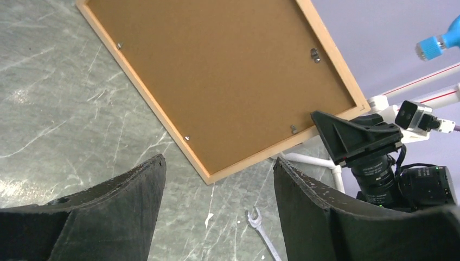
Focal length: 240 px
(1) Is the small metal clip at (315, 54) right of the gripper or left of it?
Solution: Right
(2) What's the approach-axis offset to the small metal clip at (315, 54) from the fingertips?
Solution: 21.4 cm
(3) If the hand keeps moving straight where it points, how far until the fingertips are level with the brown backing board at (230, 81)?
Solution: 23.1 cm
